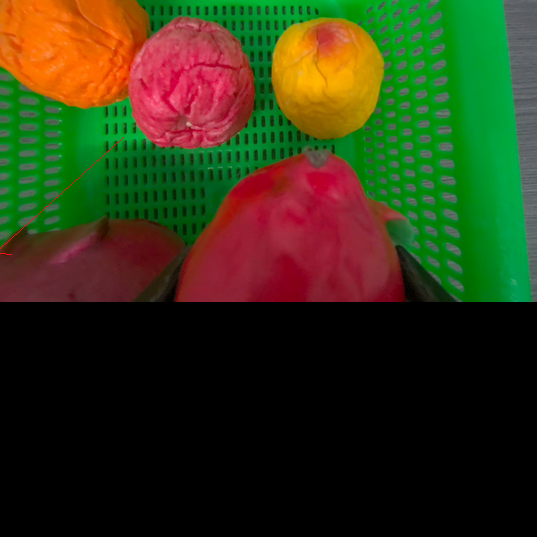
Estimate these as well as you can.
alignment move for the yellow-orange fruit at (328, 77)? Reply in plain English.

The offset is 1.4 centimeters right and 5.5 centimeters up.

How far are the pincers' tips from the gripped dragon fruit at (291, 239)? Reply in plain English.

4.0 centimeters away.

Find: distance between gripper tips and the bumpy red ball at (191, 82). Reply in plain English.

Around 8.6 centimeters to the bumpy red ball at (191, 82).

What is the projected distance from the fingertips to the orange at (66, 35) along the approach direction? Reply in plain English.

Approximately 5.3 centimeters.

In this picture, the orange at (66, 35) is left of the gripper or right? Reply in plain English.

From what I can see, left.

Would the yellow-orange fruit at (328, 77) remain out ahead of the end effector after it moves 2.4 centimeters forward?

yes

